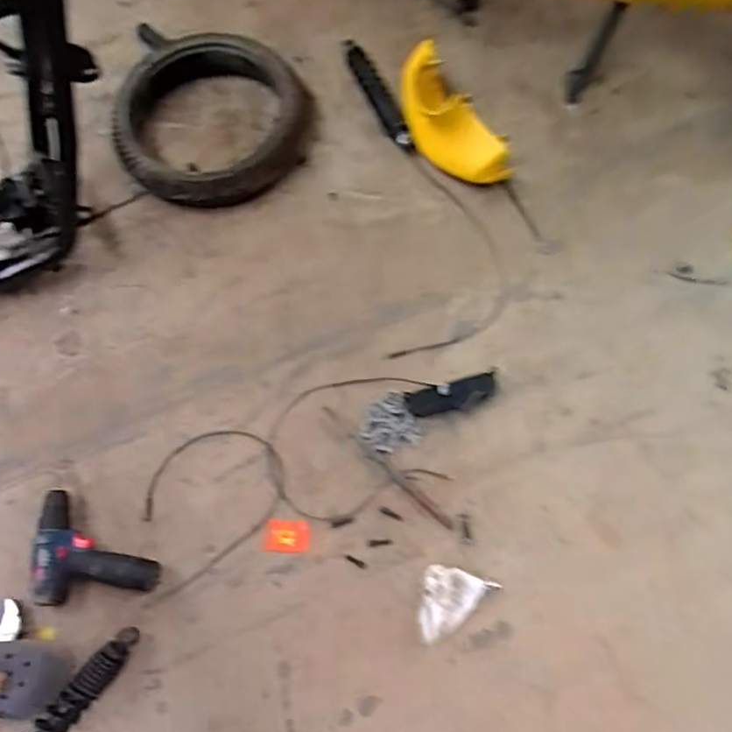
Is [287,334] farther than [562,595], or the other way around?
[287,334]

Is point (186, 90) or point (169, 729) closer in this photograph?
point (169, 729)

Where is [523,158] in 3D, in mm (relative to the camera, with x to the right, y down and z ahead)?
(299, -375, 1113)

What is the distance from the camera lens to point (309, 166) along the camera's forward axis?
110.6cm

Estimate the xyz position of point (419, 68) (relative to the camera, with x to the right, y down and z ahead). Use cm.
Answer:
(10.2, -51.8, 110.7)

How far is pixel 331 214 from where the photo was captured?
109.0cm

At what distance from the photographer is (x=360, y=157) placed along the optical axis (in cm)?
109.4

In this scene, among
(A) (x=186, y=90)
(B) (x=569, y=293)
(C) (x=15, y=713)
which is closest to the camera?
(C) (x=15, y=713)

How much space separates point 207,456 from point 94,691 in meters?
0.385

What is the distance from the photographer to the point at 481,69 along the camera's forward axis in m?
1.200

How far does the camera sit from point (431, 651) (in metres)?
0.762

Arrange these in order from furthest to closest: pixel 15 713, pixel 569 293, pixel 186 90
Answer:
pixel 186 90 → pixel 569 293 → pixel 15 713

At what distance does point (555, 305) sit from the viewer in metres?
1.008

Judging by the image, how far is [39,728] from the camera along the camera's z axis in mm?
740

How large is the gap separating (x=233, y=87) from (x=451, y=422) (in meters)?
0.772

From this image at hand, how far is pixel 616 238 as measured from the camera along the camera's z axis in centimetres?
104.0

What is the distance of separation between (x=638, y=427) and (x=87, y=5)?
1333 mm

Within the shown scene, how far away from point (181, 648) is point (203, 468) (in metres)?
0.285

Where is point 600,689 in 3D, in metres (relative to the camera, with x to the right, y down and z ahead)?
(0.351, 0.482, 0.732)

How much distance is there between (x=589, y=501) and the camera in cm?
84.7

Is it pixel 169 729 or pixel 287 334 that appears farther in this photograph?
pixel 287 334

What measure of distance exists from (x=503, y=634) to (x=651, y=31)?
1.138m

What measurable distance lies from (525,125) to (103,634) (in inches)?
45.73
